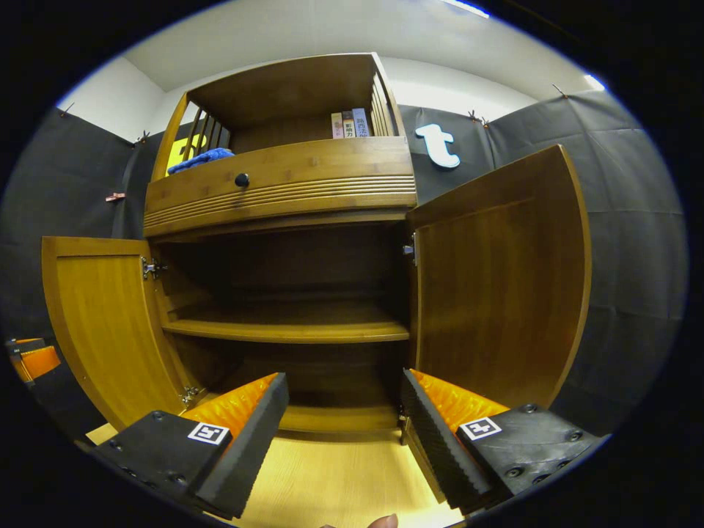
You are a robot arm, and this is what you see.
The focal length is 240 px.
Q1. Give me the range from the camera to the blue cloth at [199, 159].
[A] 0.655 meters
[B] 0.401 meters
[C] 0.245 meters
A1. B

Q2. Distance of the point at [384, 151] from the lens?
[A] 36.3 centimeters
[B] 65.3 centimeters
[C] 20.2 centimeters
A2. A

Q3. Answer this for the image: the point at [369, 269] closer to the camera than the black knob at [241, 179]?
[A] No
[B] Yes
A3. A

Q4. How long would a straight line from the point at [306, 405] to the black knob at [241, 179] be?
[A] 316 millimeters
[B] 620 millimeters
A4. B

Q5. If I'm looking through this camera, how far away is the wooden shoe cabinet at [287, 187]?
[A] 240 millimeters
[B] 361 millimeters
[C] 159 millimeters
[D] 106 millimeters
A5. B

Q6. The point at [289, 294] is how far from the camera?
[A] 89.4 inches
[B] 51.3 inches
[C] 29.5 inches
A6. C

